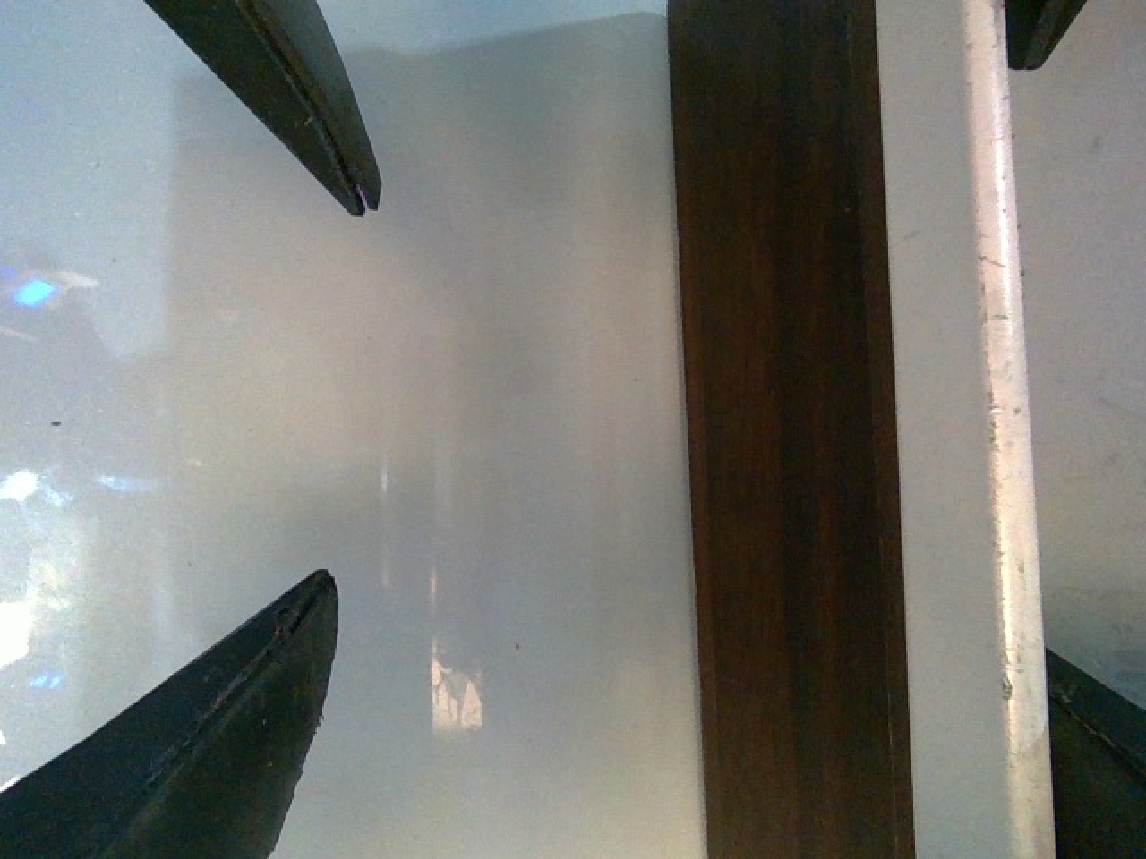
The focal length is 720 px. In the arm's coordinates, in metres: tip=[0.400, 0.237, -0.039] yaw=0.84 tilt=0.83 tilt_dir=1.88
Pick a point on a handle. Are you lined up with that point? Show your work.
Handle: pixel (1003, 448)
Where the gripper would land if it went straight down: (383, 573)
Gap right in the picture ≈ 0.012 m
Gap up in the picture ≈ 0.016 m
Picture right, in the arm's axes = (cos(yaw), sin(yaw)) = (cos(0.84), sin(0.84)) = (0.667, 0.745)
Picture up, in the arm's axes = (-sin(yaw), cos(yaw)) = (-0.745, 0.667)
Move = gap right × picture right + gap up × picture up = 0.012 × (0.667, 0.745) + 0.016 × (-0.745, 0.667) = (-0.004, 0.020) m
Target = tip + move = (0.400, 0.237) + (-0.004, 0.020) = (0.396, 0.257) m
Length of the move = √((-0.004)² + 0.020²) = 0.02040 m
Lined up (within 0.02 m)? 0.02040 ≥ 0.02, so no
